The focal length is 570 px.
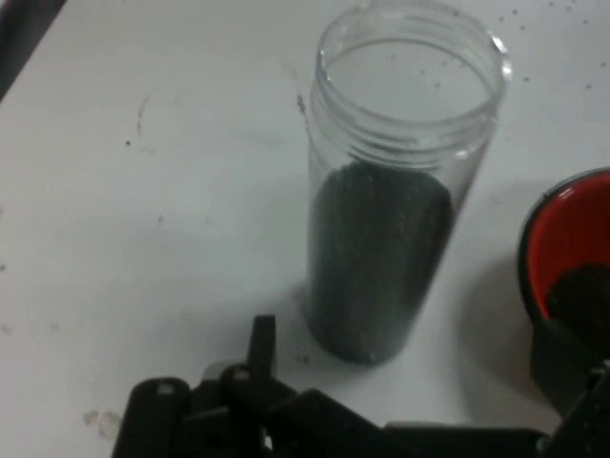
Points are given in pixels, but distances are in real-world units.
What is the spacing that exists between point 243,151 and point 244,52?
0.101m

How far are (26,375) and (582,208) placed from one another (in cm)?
29.8

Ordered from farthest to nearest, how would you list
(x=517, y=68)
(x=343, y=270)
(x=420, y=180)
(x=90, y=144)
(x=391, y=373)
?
1. (x=517, y=68)
2. (x=90, y=144)
3. (x=391, y=373)
4. (x=343, y=270)
5. (x=420, y=180)

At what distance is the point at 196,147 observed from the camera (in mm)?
397

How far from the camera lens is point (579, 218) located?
0.304 meters

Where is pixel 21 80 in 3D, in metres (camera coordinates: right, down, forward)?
(-0.209, -0.109, 0.430)

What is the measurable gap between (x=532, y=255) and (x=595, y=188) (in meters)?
0.052

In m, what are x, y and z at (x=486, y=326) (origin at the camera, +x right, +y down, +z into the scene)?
(0.097, 0.053, 0.311)

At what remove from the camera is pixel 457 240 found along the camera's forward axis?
348 millimetres

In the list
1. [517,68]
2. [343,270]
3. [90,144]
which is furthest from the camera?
[517,68]

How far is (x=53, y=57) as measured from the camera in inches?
17.47

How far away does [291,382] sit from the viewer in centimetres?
29.3

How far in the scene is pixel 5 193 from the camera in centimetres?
36.9

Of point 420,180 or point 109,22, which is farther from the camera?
point 109,22

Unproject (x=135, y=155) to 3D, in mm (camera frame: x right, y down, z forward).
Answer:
(-114, -50, 392)

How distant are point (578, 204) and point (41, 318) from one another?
0.954ft

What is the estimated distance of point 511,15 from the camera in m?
0.479

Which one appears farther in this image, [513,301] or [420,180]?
[513,301]

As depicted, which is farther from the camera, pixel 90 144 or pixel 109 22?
pixel 109 22

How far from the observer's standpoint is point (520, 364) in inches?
11.76

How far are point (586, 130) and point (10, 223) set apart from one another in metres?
0.385

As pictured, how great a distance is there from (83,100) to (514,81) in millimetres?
318

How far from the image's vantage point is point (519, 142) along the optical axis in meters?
0.399
